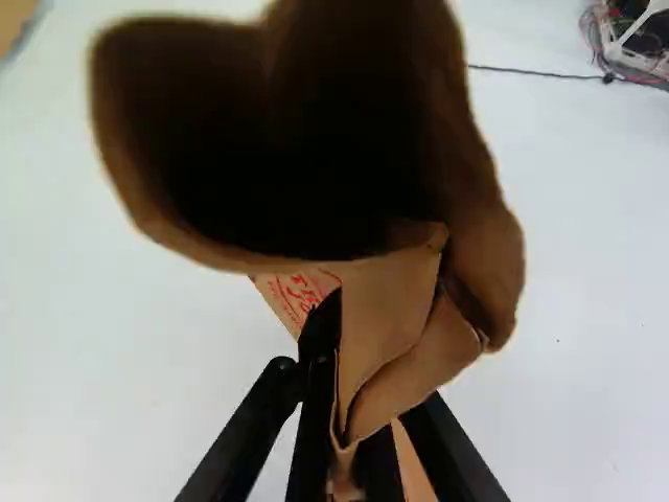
Tell me the distance from the camera to pixel (541, 103). Answer in a sentence.
The range from the camera to pixel (541, 103) is 1003 mm.
Would you say pixel (156, 423) is behind pixel (592, 83), depth-wise, from the camera's view? Return a boolean.
false
depth of pixel (540, 398)
Answer in a sentence.
From where the picture was taken, pixel (540, 398) is about 701 mm away.
Which is nearer in depth, pixel (583, 234) or pixel (570, 45)? Answer in a sentence.
Between pixel (583, 234) and pixel (570, 45), the lens is nearest to pixel (583, 234).
